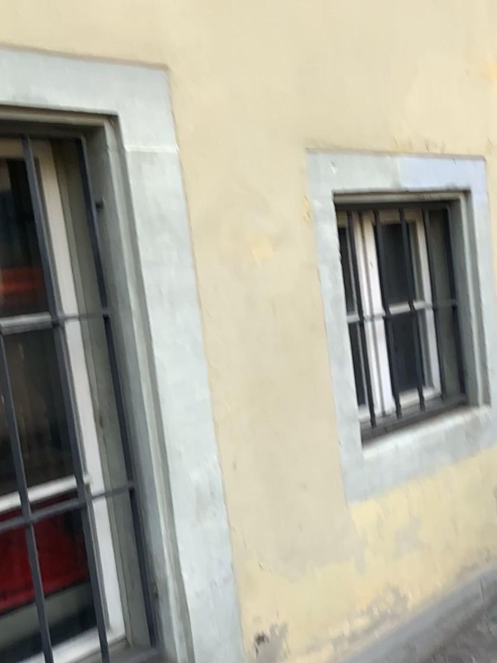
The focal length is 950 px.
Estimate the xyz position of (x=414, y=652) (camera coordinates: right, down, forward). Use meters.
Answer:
(0.52, 1.02, 2.94)

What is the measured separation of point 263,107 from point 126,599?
4.35 ft

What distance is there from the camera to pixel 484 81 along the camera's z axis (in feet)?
11.3

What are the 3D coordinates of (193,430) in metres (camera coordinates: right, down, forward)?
(-0.14, 0.24, 2.33)

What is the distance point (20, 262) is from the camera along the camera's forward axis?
8.31 feet

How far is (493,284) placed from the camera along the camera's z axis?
3.46 m

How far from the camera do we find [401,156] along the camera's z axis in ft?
9.94

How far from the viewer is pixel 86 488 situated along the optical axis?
222 cm

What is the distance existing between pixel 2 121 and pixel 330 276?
3.59 feet

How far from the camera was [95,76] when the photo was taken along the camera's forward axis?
2158 mm

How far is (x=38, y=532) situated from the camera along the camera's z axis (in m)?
2.46

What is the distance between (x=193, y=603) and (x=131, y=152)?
1083 millimetres

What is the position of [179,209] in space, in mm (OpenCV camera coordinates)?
(-166, -295, 2332)

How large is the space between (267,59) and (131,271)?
2.54 feet

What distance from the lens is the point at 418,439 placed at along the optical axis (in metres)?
3.07

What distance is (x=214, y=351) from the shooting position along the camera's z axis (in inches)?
94.2

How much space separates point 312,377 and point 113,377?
0.61 m
